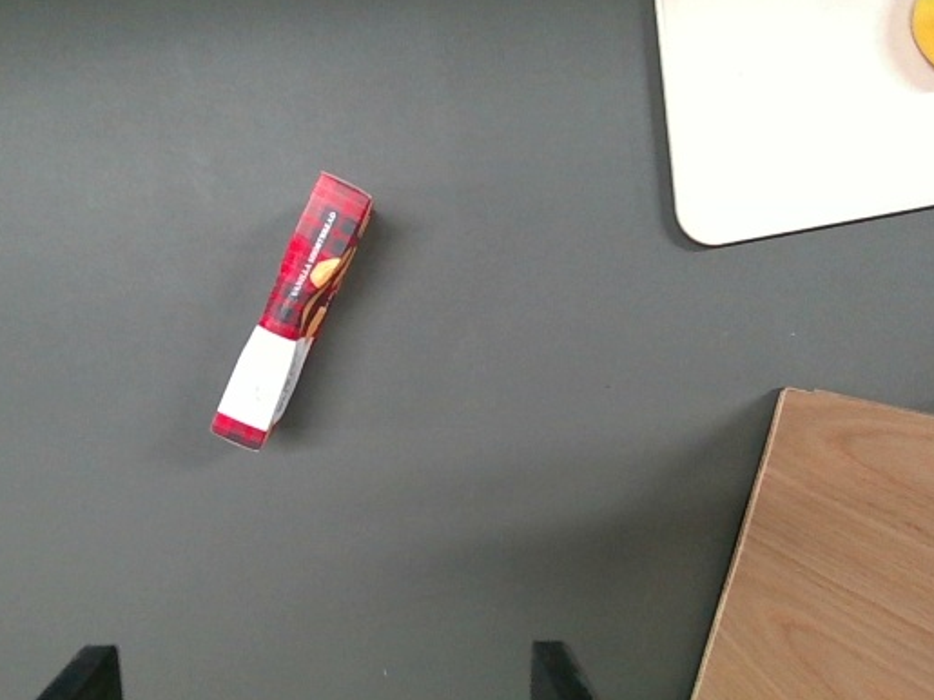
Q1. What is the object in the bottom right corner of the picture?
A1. It is a flat-topped, light brown object with a wood-grain surface, only partly in view.

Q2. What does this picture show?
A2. A slim red and white box lies on a dark grey surface, with part of a white board or tray at the top right, a wood-grain panel at the bottom right, and two dark gripper tips at the bottom edge.

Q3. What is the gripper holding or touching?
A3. Nothing.

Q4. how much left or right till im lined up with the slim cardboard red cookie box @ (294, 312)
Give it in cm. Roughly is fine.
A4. left by 5

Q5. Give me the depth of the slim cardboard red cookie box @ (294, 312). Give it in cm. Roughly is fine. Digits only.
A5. 54

